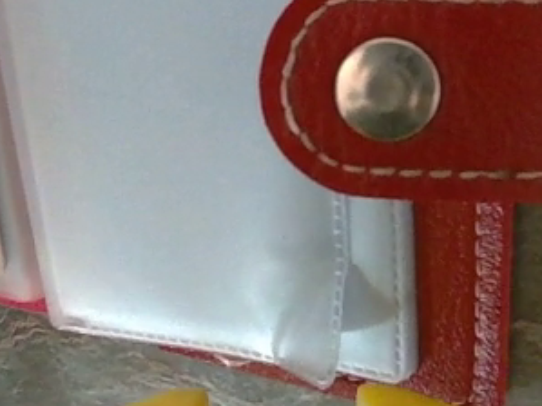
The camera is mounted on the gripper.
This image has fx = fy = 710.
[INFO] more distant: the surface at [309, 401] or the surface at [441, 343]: surface at [309, 401]
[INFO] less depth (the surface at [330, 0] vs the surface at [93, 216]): surface at [330, 0]
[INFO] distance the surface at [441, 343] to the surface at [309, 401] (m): 0.031
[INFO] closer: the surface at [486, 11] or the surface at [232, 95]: surface at [486, 11]
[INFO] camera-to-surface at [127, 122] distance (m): 0.103
